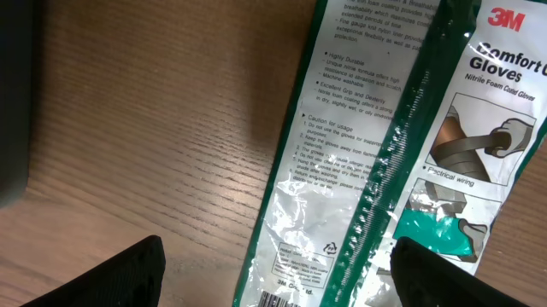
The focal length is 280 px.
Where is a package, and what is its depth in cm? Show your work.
Location: (413, 133)
Opposite edges: (285, 125), (510, 189)
Size in the image = sqrt((510 - 285)**2 + (189 - 125)**2) = 234 px
Physical size ~ 12.6 cm
Distance = focal length * physical size / size in the image = 280 * 12.6 / 234 = 15.1 cm
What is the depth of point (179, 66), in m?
0.160
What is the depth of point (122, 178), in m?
0.180
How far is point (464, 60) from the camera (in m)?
0.132
